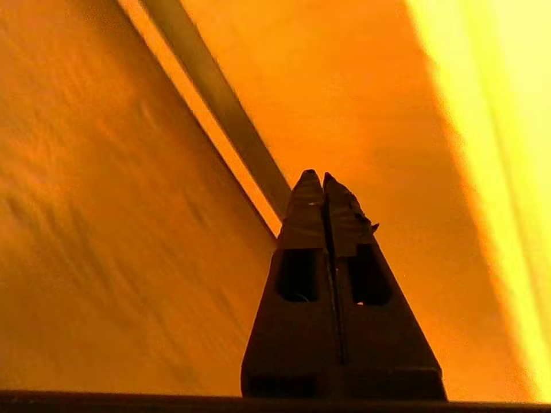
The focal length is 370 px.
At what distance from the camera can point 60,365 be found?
0.471m

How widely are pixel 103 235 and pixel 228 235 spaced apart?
0.545ft

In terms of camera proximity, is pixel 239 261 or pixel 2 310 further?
pixel 239 261

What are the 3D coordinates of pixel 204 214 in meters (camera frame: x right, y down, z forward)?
(-0.101, 0.011, 0.524)

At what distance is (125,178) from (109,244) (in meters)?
0.086

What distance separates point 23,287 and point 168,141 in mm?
243

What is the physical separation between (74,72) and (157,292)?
301 millimetres

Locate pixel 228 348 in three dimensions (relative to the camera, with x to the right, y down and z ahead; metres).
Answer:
(-0.074, 0.222, 0.578)

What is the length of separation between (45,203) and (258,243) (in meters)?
0.286

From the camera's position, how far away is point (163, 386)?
0.539 meters

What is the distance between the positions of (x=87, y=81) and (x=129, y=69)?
0.173 feet

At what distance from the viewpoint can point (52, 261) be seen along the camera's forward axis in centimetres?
44.9

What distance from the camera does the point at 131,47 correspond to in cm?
47.8

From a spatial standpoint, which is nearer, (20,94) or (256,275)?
(20,94)

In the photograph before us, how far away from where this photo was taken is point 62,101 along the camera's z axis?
1.499 ft

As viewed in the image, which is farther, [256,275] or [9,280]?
[256,275]

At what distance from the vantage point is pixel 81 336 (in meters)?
0.477

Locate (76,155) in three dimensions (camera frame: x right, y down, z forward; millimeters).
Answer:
(-243, -62, 455)

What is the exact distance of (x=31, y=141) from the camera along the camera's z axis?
0.449m

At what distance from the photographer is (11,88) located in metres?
0.439

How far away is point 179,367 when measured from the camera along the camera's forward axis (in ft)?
1.793
